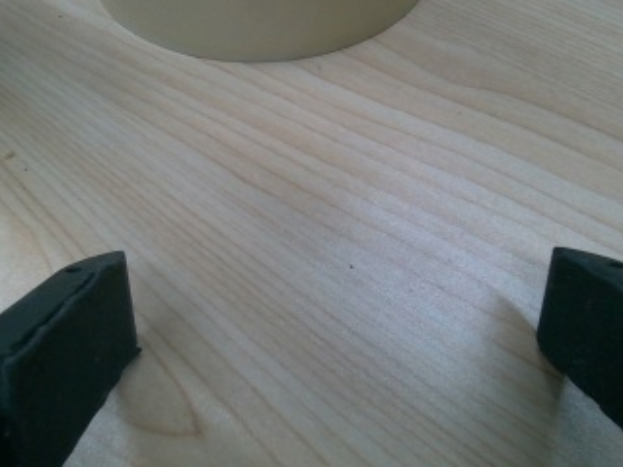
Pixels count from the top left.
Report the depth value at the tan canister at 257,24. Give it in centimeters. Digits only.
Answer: 12.6
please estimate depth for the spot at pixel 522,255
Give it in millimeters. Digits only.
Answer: 108
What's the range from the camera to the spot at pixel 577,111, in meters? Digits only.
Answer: 0.130
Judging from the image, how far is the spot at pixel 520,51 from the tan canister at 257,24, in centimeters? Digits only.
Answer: 8.7
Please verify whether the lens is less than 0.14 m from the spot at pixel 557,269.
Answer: Yes.
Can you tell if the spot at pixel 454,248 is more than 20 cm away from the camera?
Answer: No.
